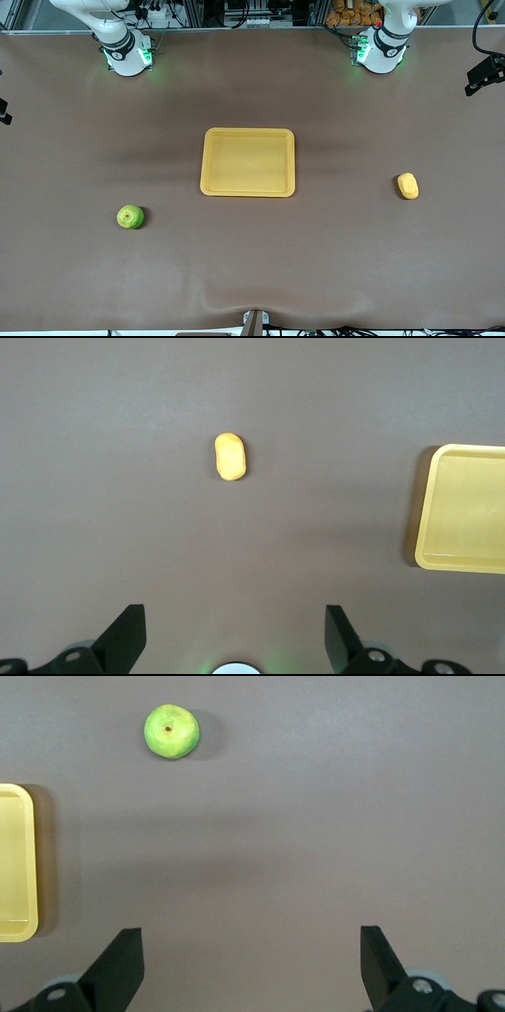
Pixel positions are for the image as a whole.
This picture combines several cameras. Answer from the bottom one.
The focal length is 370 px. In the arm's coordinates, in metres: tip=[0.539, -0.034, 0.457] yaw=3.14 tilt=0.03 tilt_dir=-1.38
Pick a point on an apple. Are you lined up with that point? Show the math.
Apple: pixel (172, 732)
Going straight down, the gripper lands at: (269, 811)
Gap right in the picture ≈ -0.139 m
Gap up in the picture ≈ 0.127 m
Picture right, in the arm's axes = (cos(yaw), sin(yaw)) = (cos(3.14), sin(3.14)) = (-1.000, 0.002)
Picture up, in the arm's axes = (-sin(yaw), cos(yaw)) = (-0.002, -1.000)
Move = gap right · picture right + gap up · picture up = -0.139 · (-1.000, 0.002) + 0.127 · (-0.002, -1.000) = (0.139, -0.127) m
New position = tip + move = (0.539, -0.034) + (0.139, -0.127) = (0.678, -0.161) m
Distance to move = √(0.139² + (-0.127)²) = 0.188 m
Lined up (within 0.02 m)? 0.188 ≥ 0.02, so no
